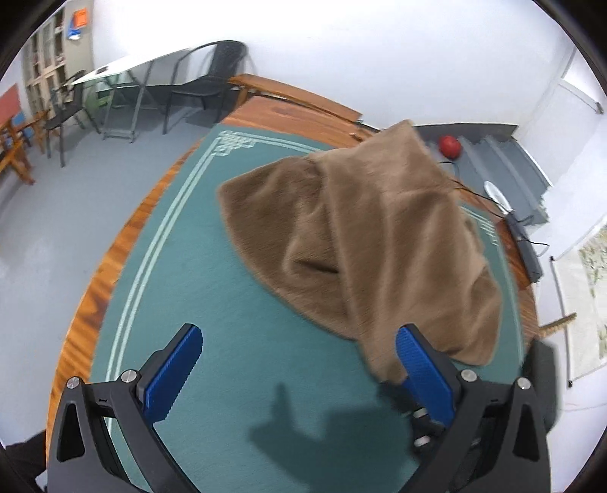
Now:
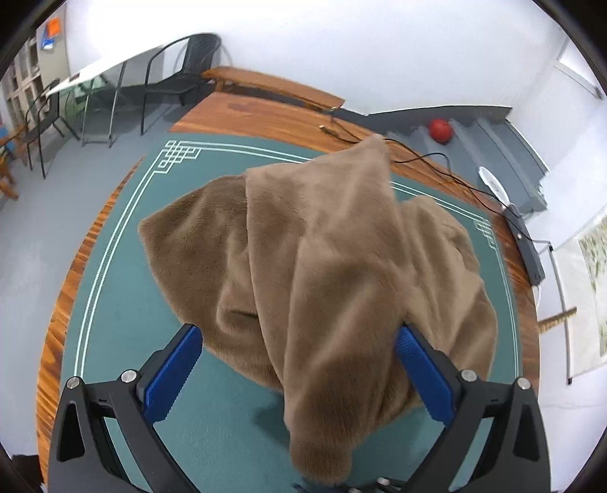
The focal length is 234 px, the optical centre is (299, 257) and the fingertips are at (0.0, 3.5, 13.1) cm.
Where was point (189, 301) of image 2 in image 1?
[261, 251]
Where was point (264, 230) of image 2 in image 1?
[342, 191]
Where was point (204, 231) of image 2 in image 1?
[279, 196]
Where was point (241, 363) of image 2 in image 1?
[308, 302]
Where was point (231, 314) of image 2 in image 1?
[297, 263]
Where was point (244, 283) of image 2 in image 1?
[313, 236]
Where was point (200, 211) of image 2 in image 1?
[276, 180]
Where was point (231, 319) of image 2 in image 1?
[296, 267]
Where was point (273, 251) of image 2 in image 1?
[351, 206]
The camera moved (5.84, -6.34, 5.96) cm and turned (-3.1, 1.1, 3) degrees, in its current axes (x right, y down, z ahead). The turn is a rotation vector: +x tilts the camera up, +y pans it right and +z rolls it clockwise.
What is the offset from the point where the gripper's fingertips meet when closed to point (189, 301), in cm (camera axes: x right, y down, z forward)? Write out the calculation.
Match in image 1: (261, 251)
Lens distortion: too large to triangulate
Estimated depth ≈ 21.1 cm
Right of the camera ≈ -10.8 cm
Down from the camera ≈ 4.4 cm
Offset = (right, down, depth) - fingertips = (-10.8, 4.4, 21.1) - (0.0, 3.5, 13.1) = (-10.8, 0.9, 8.0) cm
Between the fingers? no
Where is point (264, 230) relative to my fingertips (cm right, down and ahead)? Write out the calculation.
Match in image 1: (342, 191)
Lens distortion: small
Without the rotation = (342, 191) rotated by (3.1, -1.1, -3) degrees = (334, 175)
Shift in x = 334 - 264 = 70 px
Pixels from centre = 334 - 299 = 35 px
Depth = (focal length * move right - pixels from centre * move ahead) / shift = (234 * 5.84 - 35 * 5.96) / 70 = (1366.56 - 208.6) / 70 = 1157.96 / 70 = 16.5 cm
Right of the camera = (x - centre x) * depth / focal length = (264 - 299) * 16.5 / 234 = -2.5 cm
Down from the camera = (y - centre y) * depth / focal length = (230 - 257) * 16.5 / 234 = -1.9 cm
Offset = (right, down, depth) - fingertips = (-2.5, -1.9, 16.5) - (0.0, 3.5, 13.1) = (-2.5, -5.4, 3.4) cm
Between the fingers? no
